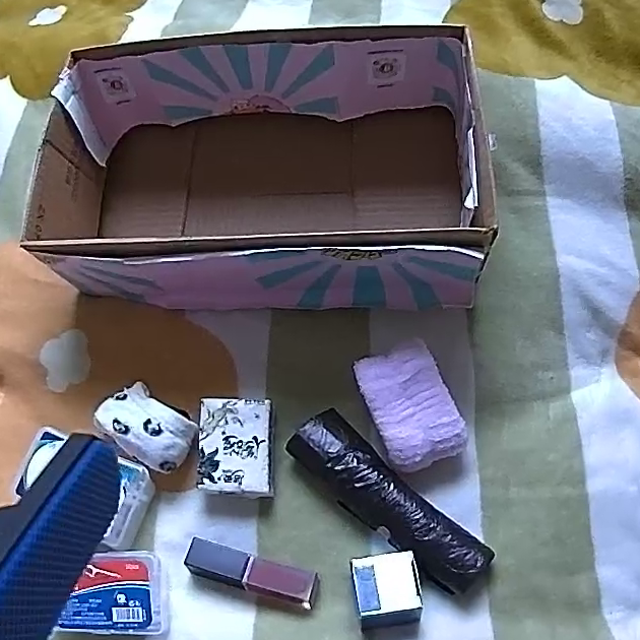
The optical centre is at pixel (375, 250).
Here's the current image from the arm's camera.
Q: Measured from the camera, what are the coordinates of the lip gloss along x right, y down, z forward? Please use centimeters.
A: (-5.2, 19.2, 33.5)
